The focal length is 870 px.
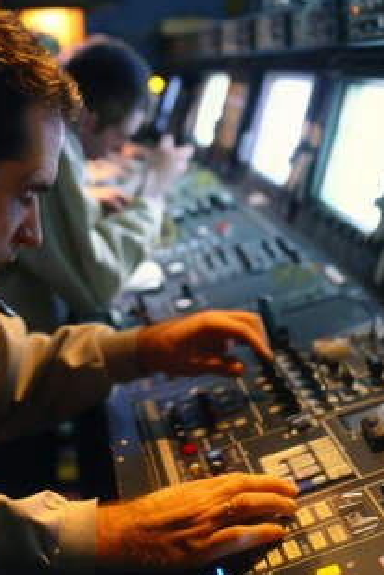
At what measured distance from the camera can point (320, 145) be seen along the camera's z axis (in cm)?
236

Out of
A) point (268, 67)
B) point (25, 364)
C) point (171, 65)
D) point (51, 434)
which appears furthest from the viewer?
point (171, 65)

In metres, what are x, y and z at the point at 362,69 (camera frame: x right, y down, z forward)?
(0.43, -0.55, 2.17)

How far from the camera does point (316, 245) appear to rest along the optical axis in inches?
87.4

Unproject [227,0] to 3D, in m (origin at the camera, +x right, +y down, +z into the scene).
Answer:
(0.29, -2.35, 6.99)

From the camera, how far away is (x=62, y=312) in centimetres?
239

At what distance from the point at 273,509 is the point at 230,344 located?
0.54 m

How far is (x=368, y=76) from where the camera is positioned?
2115mm

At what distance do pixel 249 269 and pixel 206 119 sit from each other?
7.75 feet

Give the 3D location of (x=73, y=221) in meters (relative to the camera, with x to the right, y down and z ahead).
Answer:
(-0.31, -0.17, 2.25)

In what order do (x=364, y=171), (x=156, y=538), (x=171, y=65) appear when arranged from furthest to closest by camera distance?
1. (x=171, y=65)
2. (x=364, y=171)
3. (x=156, y=538)

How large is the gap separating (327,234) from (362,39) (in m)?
0.48

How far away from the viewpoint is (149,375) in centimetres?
169

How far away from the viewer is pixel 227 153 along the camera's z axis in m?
3.60

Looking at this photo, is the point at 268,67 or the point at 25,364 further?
the point at 268,67

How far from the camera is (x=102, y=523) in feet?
3.69

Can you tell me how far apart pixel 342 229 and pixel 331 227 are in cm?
8

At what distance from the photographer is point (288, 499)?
3.68 ft

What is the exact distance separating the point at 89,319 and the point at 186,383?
26.6 inches

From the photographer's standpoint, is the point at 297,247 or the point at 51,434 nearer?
the point at 297,247

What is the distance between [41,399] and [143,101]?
1851 mm

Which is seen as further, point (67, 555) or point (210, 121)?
point (210, 121)

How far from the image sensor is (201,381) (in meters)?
1.66
